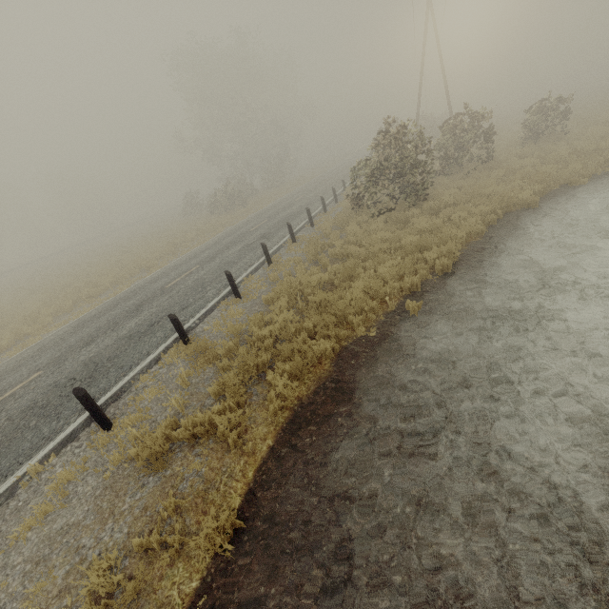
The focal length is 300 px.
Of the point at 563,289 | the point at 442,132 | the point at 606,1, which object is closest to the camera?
the point at 563,289

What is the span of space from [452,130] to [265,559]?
19.4 m

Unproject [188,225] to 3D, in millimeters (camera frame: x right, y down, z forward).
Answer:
(-11201, -7605, 29500)

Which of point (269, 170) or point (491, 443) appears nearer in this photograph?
point (491, 443)

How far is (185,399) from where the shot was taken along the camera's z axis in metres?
6.23

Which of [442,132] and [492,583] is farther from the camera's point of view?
[442,132]

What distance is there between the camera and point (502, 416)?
171 inches

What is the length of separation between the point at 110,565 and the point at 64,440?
10.7 ft

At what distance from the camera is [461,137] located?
16266 millimetres

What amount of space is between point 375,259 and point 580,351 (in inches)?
211

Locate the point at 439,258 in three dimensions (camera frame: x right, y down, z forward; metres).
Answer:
(3.91, -1.34, 8.84)

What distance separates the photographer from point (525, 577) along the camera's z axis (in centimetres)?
288

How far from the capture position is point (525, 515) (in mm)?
3289

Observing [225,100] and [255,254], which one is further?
[225,100]

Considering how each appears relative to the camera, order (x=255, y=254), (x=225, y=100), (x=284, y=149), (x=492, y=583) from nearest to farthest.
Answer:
(x=492, y=583), (x=255, y=254), (x=225, y=100), (x=284, y=149)

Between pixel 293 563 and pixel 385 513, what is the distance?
1.19 meters

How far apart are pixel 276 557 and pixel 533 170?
16175mm

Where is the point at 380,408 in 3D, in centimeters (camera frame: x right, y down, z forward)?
(124, 171, 498)

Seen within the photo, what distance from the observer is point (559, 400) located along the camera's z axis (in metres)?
4.33

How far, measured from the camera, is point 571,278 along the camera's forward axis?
6.69 m

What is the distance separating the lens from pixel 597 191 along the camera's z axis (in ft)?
34.0
